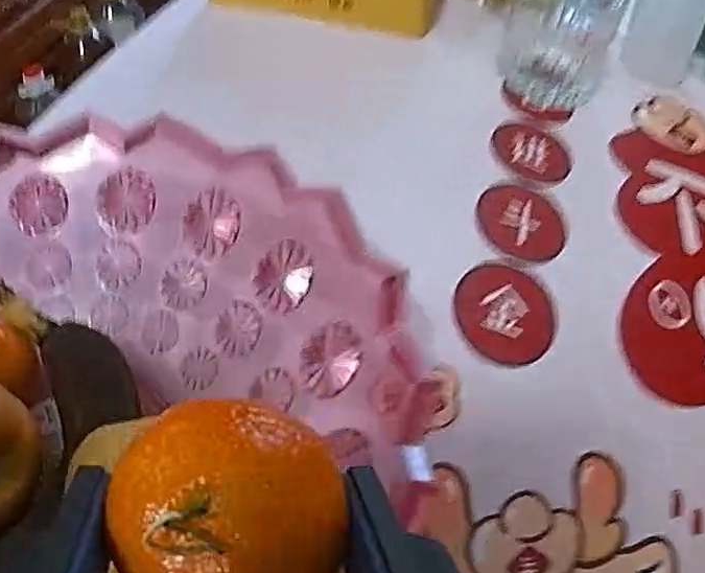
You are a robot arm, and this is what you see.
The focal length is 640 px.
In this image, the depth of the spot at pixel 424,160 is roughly 14.9 inches.
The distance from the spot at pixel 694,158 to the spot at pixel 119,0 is 54.3 inches.
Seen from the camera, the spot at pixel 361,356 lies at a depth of 8.8 inches.
